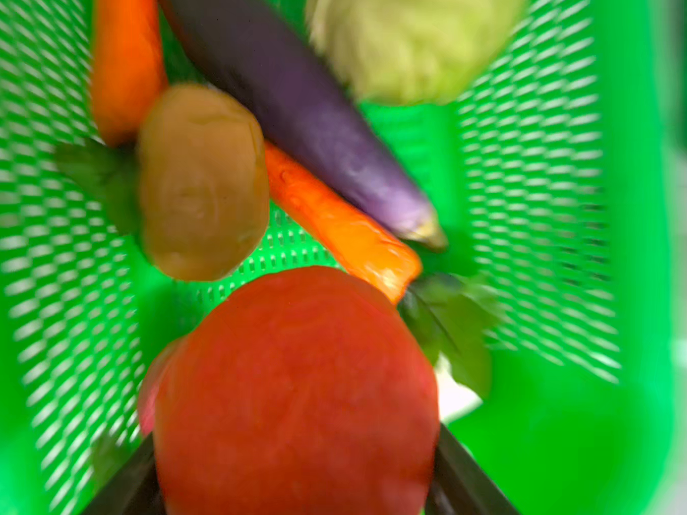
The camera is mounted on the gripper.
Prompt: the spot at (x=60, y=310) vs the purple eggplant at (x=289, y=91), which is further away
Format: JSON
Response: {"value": "purple eggplant at (x=289, y=91)"}

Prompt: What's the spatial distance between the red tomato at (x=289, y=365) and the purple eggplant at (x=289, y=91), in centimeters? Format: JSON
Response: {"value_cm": 13.8}

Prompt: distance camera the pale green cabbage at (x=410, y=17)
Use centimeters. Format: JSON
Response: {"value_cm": 13.8}

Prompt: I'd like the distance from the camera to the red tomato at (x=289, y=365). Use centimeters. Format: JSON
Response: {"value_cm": 6.7}

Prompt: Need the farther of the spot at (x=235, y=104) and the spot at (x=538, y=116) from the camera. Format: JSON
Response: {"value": "spot at (x=538, y=116)"}

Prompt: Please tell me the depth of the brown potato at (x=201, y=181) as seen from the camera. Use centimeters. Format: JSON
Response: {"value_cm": 13.9}

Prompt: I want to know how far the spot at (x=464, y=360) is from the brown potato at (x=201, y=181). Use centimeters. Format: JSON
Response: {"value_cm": 15.5}

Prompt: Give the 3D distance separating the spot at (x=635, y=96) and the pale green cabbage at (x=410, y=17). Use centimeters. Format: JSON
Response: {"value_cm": 9.6}

